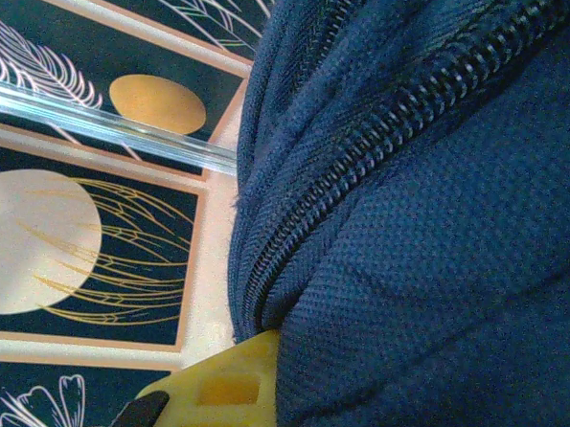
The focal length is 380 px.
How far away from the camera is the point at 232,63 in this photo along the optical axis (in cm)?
61.3

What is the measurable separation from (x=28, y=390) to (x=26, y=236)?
9.57 inches

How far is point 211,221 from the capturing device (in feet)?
2.613

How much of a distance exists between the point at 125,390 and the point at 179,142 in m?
0.480

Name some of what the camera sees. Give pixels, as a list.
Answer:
- backpack [438, 220]

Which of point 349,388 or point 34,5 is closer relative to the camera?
point 349,388

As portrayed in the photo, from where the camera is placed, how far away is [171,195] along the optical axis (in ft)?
2.553

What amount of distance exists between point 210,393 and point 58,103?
0.794m

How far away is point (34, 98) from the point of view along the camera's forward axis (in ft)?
2.261

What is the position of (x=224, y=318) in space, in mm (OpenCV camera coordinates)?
(-118, 205, 737)

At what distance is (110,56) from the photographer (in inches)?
23.98

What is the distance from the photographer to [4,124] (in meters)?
0.675

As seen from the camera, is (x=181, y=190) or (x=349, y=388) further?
(x=181, y=190)

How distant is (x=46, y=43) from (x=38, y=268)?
36.3 cm

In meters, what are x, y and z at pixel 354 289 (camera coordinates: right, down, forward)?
(0.012, 0.013, 0.067)

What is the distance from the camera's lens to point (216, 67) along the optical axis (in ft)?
2.043

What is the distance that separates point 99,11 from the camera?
1.749 ft

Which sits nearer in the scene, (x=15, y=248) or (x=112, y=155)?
(x=15, y=248)
